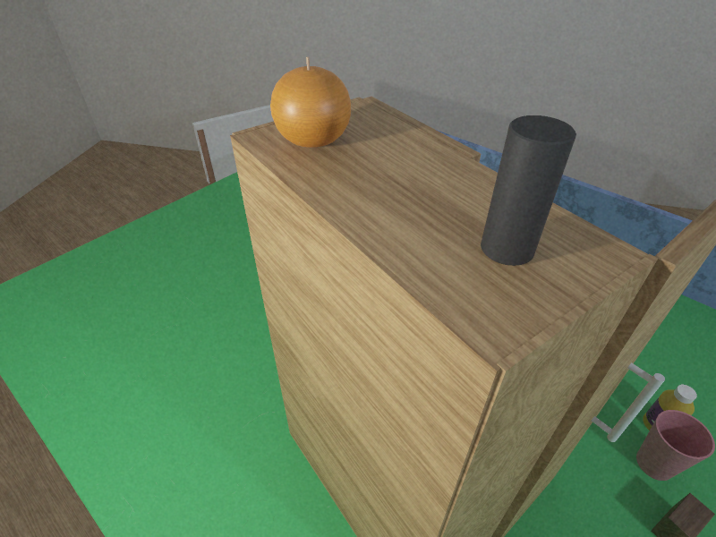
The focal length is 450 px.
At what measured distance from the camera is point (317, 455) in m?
0.711

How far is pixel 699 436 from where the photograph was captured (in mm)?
741

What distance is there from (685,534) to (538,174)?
28.20 inches

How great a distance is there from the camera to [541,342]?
0.252 metres

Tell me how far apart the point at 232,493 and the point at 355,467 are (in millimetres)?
325

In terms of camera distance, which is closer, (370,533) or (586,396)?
(586,396)

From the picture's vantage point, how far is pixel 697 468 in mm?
792

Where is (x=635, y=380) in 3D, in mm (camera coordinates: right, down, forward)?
(572, 231, 925)

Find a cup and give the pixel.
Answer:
(679, 437)

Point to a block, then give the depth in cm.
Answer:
(684, 519), 67.5 cm

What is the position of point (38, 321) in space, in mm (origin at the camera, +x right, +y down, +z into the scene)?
(-737, 123, 1038)

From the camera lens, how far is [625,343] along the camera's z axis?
1.167 ft

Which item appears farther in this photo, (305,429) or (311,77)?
(305,429)

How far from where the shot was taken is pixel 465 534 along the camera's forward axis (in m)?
0.498

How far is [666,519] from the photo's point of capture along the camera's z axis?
68.2 cm

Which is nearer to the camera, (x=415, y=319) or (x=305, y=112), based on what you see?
(x=415, y=319)

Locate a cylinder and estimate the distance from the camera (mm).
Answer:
(525, 187), 259 mm

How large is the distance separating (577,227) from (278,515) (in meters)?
0.659

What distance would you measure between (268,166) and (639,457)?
0.816 m

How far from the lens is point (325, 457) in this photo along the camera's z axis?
2.198ft
